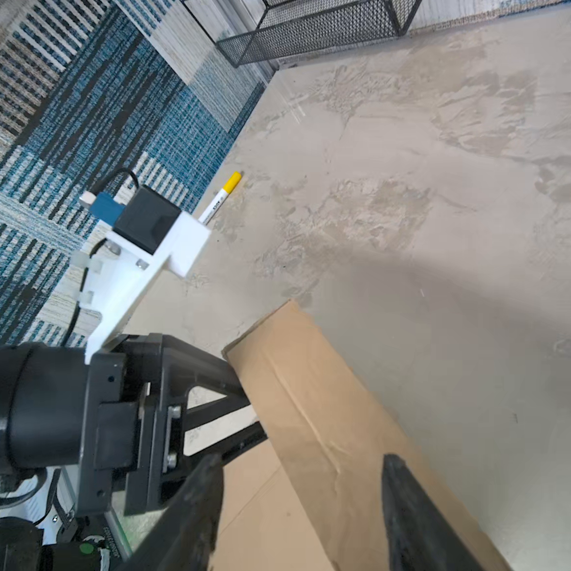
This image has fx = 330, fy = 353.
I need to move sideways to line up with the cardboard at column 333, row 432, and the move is 16 millimetres to the right.
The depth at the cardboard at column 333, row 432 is 151 millimetres.
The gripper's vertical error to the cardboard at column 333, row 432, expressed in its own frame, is 35 millimetres down.
